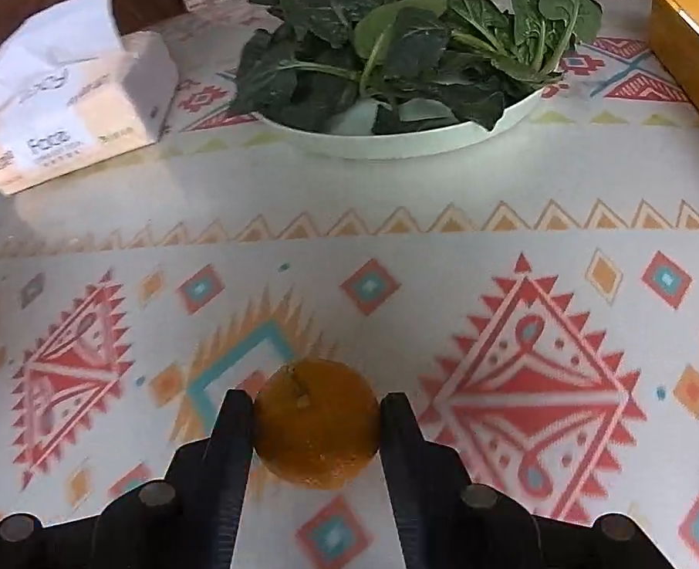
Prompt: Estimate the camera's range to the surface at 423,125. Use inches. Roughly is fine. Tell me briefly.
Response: Depth: 7 in.

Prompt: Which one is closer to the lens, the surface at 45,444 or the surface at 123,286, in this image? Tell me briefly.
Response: The surface at 45,444, it seems.

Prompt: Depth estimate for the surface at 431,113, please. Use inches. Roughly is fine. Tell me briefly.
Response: The surface at 431,113 sits about 7 in away.

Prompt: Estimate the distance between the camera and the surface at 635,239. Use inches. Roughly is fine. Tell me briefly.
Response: Its depth is about 6 in.

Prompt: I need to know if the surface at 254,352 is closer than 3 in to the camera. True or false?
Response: False.

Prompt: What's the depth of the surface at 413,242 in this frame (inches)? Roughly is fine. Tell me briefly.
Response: That's 7 in.

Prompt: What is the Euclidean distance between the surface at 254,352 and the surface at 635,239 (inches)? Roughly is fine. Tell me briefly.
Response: About 6 in, straight-line.

